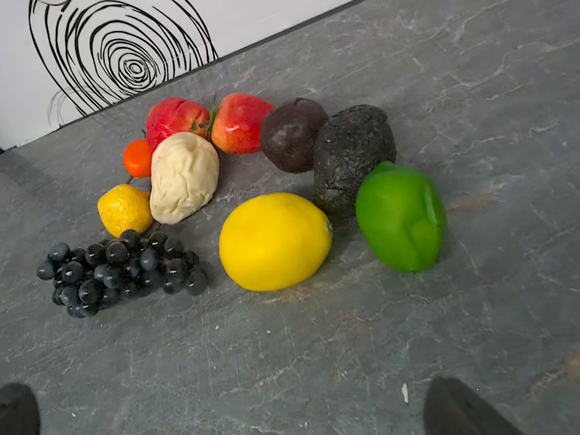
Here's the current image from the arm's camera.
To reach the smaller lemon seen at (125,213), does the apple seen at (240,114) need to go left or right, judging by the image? left
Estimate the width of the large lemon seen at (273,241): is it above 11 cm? no
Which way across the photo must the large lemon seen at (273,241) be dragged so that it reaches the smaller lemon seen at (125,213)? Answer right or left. left
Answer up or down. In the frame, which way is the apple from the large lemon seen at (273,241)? up
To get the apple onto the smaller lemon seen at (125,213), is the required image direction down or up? down
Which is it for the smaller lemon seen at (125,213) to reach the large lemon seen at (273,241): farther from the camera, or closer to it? closer
